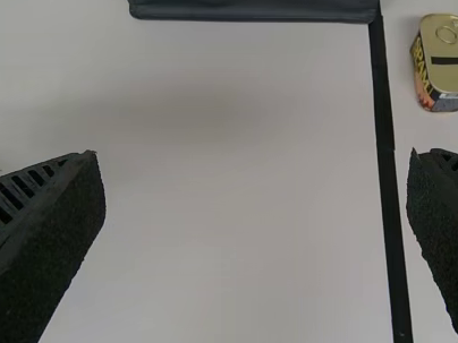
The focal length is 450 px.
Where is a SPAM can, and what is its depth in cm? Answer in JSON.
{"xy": [447, 67], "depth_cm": 46.1}
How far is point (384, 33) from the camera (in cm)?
53.5
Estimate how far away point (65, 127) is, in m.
0.477
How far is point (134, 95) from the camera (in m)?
0.494
